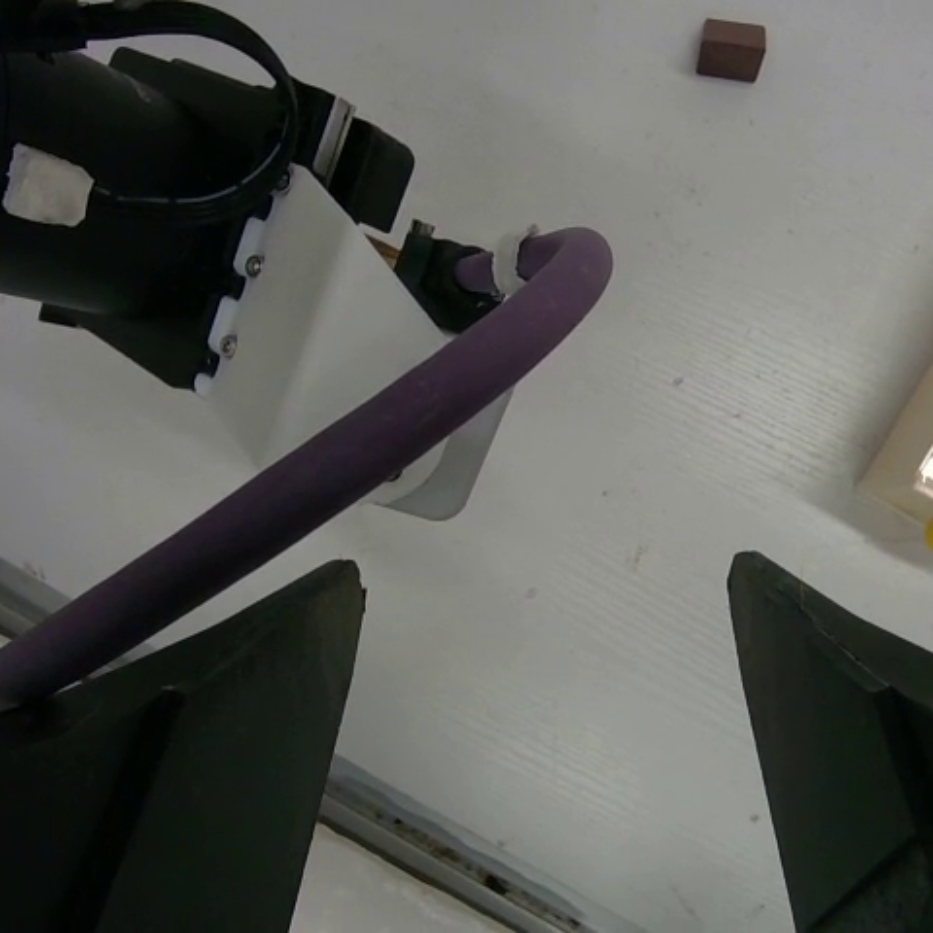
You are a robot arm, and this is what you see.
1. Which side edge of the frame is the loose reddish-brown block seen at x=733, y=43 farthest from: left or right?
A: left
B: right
A
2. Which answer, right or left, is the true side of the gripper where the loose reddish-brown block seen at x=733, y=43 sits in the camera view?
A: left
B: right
B
